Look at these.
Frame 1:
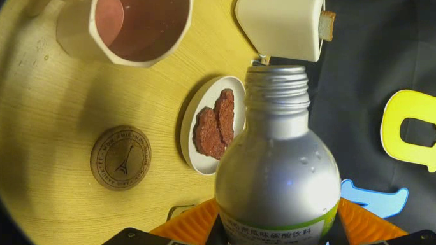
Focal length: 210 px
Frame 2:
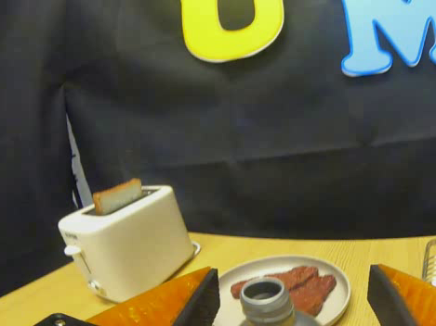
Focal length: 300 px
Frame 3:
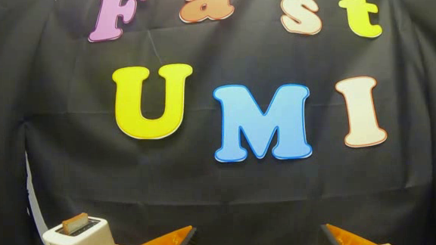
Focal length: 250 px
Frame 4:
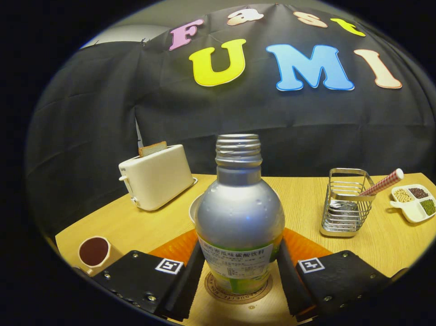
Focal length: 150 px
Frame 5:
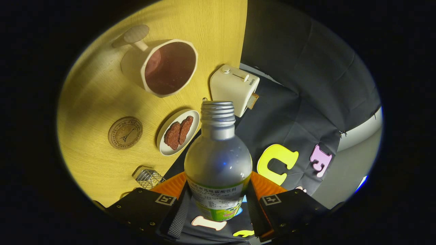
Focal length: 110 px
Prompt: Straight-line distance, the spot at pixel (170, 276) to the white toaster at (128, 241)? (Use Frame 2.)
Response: 4.7 inches

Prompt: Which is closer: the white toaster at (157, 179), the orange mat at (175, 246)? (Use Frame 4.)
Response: The orange mat

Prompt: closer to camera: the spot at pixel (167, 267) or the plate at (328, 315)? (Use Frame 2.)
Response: The plate at (328, 315)

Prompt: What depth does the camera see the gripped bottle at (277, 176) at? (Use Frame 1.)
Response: 3.1 inches

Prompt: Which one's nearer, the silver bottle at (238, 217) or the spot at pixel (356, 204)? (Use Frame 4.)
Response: The silver bottle at (238, 217)

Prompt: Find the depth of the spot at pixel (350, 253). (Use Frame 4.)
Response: 1.9 inches

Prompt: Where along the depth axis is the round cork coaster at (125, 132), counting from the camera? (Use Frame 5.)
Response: 7.2 inches

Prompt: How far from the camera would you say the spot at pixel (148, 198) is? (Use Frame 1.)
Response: 11.8 inches

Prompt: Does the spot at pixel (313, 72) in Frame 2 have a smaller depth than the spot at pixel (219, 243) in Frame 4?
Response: No

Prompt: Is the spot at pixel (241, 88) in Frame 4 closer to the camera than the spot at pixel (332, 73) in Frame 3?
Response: Yes

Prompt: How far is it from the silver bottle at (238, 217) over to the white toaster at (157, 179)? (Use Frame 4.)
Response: 14.9 inches

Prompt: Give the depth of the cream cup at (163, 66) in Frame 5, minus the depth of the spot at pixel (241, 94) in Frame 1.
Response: -12.2 inches

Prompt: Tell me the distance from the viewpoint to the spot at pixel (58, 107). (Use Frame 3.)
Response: 35.1 inches

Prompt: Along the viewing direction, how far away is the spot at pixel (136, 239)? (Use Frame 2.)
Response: 18.6 inches

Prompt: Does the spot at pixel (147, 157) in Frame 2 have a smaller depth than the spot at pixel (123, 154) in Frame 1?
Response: No

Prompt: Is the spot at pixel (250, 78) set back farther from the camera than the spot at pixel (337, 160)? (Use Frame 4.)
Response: Yes

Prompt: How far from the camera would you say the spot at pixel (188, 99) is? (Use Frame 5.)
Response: 14.0 inches

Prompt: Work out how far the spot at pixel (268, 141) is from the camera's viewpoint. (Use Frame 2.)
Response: 25.1 inches

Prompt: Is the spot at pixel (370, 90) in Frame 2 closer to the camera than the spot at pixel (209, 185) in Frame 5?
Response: No

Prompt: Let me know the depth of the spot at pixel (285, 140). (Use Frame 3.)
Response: 30.5 inches

